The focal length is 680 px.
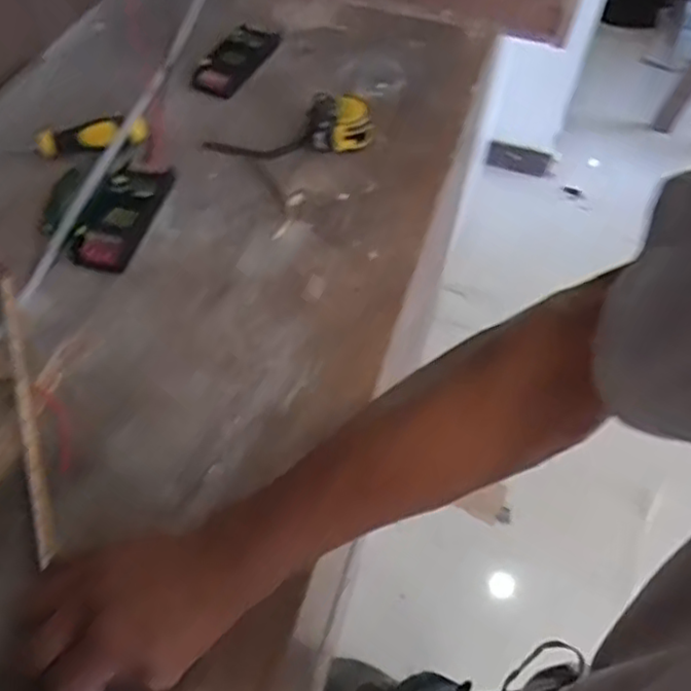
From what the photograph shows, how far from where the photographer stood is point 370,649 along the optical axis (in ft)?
4.499

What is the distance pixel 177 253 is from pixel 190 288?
1.80 inches

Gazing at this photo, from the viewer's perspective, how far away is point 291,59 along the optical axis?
87.8cm

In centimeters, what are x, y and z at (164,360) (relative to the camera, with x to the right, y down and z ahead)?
(-15.7, 1.3, 59.0)

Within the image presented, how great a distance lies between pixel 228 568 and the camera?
40.6 cm

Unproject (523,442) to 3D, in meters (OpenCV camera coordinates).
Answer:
(0.099, 0.054, 0.378)

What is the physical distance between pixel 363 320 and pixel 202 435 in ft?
0.585

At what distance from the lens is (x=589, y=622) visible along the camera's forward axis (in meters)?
1.249

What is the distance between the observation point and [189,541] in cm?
40.5

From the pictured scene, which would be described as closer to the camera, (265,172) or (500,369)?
(500,369)

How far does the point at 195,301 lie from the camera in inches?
24.83

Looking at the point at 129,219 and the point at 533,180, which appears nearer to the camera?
the point at 129,219

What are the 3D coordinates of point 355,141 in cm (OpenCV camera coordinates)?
(1.1, -22.6, 75.5)

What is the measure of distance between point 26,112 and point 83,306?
0.297 m

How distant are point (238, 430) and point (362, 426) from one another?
178mm

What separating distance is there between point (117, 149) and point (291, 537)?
0.501m

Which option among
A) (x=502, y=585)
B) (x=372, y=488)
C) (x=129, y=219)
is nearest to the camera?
(x=372, y=488)

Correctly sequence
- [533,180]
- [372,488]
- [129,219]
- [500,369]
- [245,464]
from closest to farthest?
[500,369] < [372,488] < [245,464] < [129,219] < [533,180]

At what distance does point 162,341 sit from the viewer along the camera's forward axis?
60.4 cm

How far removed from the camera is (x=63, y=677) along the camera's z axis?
37.2cm

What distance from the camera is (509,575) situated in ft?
4.206

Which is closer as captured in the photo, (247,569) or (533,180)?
(247,569)

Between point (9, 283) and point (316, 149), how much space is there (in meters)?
0.345
